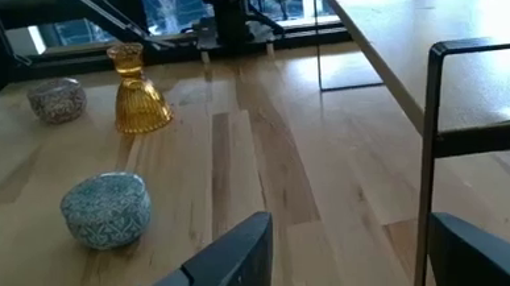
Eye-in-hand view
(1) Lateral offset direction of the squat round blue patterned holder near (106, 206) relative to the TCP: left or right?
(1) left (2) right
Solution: (1) left
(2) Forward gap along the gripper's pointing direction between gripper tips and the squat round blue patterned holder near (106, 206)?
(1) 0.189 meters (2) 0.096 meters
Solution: (1) 0.189 meters
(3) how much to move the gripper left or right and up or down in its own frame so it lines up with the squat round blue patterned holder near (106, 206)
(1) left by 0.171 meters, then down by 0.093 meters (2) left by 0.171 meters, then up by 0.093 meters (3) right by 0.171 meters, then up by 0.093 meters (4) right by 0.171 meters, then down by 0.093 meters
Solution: (1) left by 0.171 meters, then down by 0.093 meters
